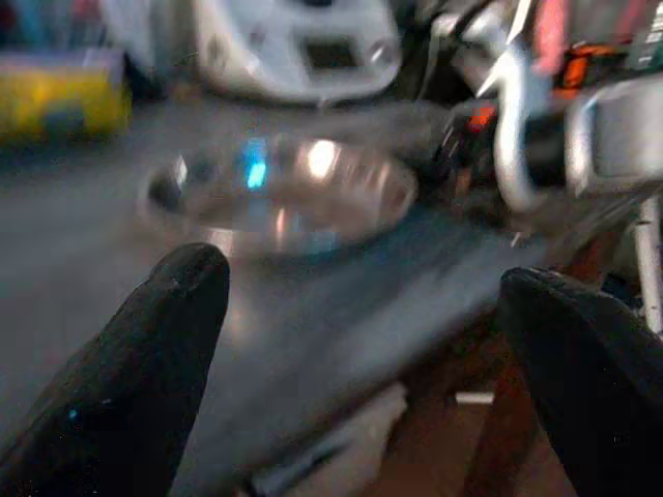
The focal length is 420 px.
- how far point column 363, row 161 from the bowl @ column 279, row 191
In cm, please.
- ~6.3 cm.
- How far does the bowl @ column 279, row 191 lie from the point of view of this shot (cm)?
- ~29.1 cm.
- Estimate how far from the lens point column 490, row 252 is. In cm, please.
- ~24.4 cm.
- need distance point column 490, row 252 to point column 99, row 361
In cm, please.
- ~22.3 cm.
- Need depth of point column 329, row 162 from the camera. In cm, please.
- ~30.3 cm.
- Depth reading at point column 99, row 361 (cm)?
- ~6.1 cm.
